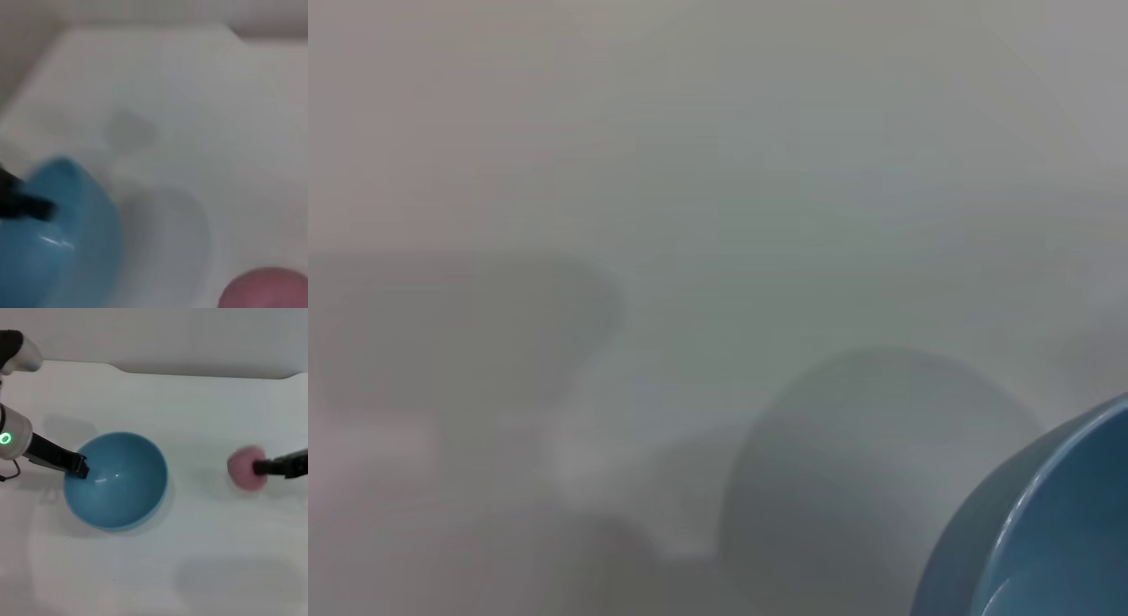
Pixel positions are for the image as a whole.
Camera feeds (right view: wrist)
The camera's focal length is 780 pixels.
**Question:** is the spot at pixel (x=692, y=478) more distant from the lens than the spot at pixel (x=827, y=110)
**Answer:** No

**Question:** Say the depth of the spot at pixel (x=805, y=232). (in centimetres)
**Answer:** 30.2 cm

**Question:** In this picture, how far from the camera is the spot at pixel (x=722, y=454)? (in centimetres)
**Answer:** 26.5 cm

**Question:** From the camera's point of view, is the spot at pixel (x=934, y=182) or the spot at pixel (x=563, y=563) farther away?
**Answer:** The spot at pixel (x=934, y=182)

